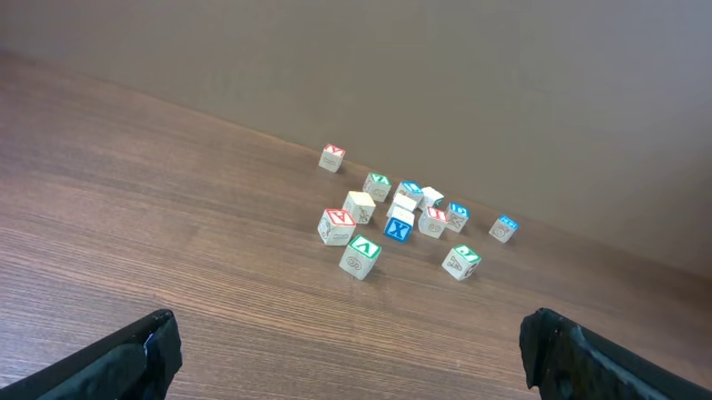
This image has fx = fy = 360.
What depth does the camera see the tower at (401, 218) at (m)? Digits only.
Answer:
0.461
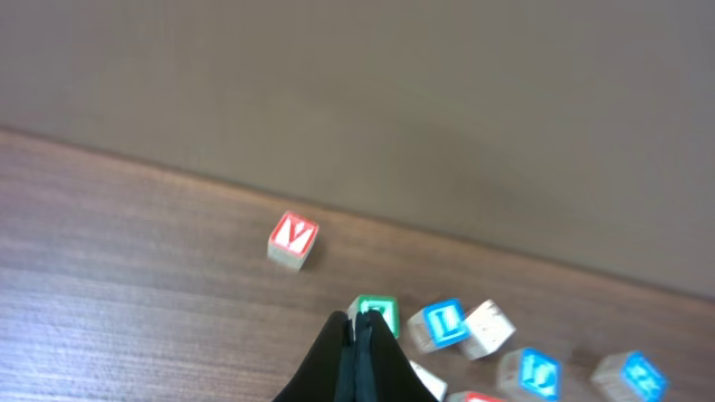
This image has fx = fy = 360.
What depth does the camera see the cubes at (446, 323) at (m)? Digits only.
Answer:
0.275
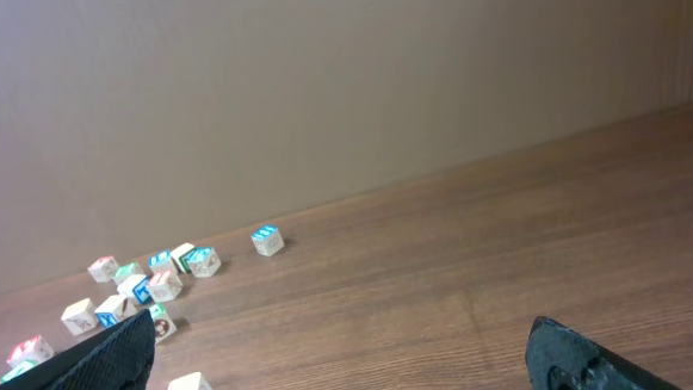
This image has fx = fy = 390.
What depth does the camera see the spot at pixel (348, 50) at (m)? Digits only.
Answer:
0.546
